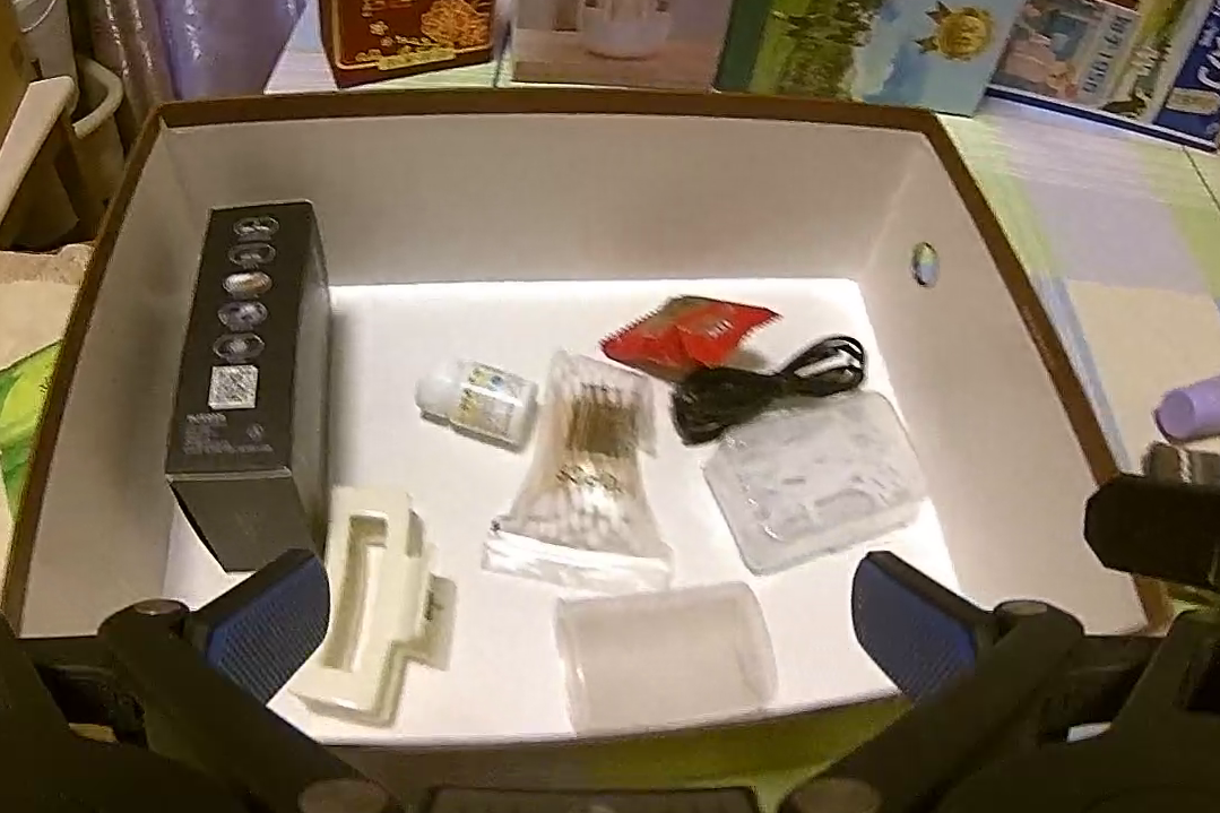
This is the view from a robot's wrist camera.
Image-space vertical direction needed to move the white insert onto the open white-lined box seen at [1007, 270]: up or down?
up

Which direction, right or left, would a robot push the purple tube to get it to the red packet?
left

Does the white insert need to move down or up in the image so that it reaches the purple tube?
up

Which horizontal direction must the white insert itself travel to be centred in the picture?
right

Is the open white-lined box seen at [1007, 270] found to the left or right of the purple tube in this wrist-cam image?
left

